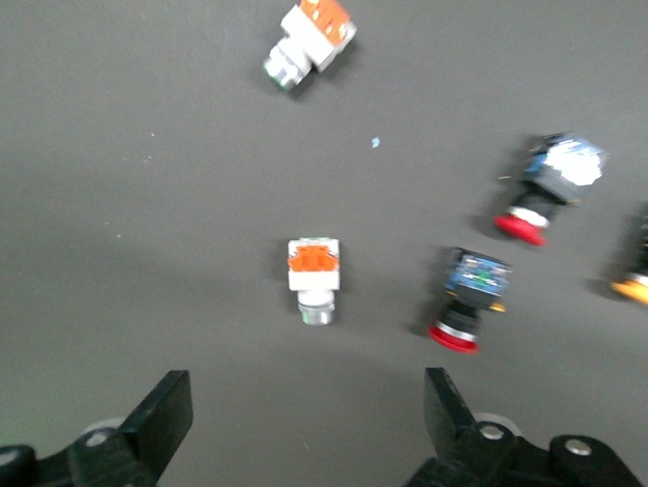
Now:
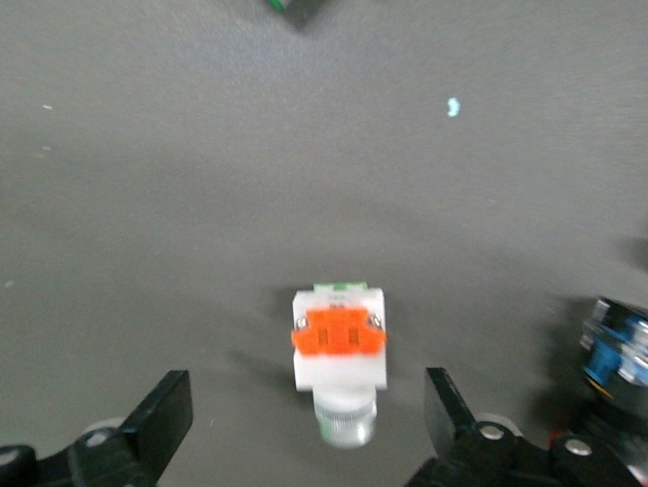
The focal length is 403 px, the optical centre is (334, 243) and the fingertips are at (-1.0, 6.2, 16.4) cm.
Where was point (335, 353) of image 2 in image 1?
[311, 271]
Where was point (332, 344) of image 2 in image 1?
[309, 266]
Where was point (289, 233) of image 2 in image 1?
[286, 210]
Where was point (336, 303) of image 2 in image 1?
[312, 244]
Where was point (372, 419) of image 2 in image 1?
[331, 310]
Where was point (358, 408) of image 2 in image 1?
[324, 303]
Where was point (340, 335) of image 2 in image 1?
[313, 261]
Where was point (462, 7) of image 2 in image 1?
[381, 93]
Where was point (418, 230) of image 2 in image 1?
[357, 207]
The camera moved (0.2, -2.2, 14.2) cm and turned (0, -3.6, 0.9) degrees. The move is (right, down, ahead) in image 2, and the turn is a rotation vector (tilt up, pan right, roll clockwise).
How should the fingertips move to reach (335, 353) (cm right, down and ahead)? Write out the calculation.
Match in image 1: (311, 271)
Lens distortion: small
Corrected for the turn = (311, 271) rotated by (0, 3.6, -0.9) degrees = (337, 271)
Shift in y = 271 - 353 = -82 px
Pixels from centre = 271 - 243 = 28 px
Depth = (focal length · move down - pixels from centre · move ahead) / shift = (403 · (-2.2) - 28 · 14.2) / (-82) = (-886.6 - 397.6) / (-82) = -1284.2 / (-82) = 15.7 cm
Right of the camera = (x - centre x) · depth / focal length = (335 - 334) · 15.7 / 403 = 0.0 cm
Down from the camera = (y - centre y) · depth / focal length = (353 - 243) · 15.7 / 403 = 4.3 cm
Offset = (right, down, depth) - fingertips = (0.0, 4.3, 15.7) - (-1.0, 6.2, 16.4) = (1.0, -1.9, -0.7) cm
Between the fingers? no
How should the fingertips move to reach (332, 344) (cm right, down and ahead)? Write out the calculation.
Match in image 1: (309, 266)
Lens distortion: small
Corrected for the turn = (309, 266) rotated by (0, 3.6, -0.9) degrees = (335, 266)
Shift in y = 266 - 344 = -78 px
Pixels from centre = 266 - 243 = 23 px
Depth = (focal length · move down - pixels from centre · move ahead) / shift = (403 · (-2.2) - 23 · 14.2) / (-78) = (-886.6 - 326.6) / (-78) = -1213.2 / (-78) = 15.6 cm
Right of the camera = (x - centre x) · depth / focal length = (332 - 334) · 15.6 / 403 = -0.1 cm
Down from the camera = (y - centre y) · depth / focal length = (344 - 243) · 15.6 / 403 = 3.9 cm
Offset = (right, down, depth) - fingertips = (-0.1, 3.9, 15.6) - (-1.0, 6.2, 16.4) = (0.9, -2.3, -0.8) cm
Between the fingers? no
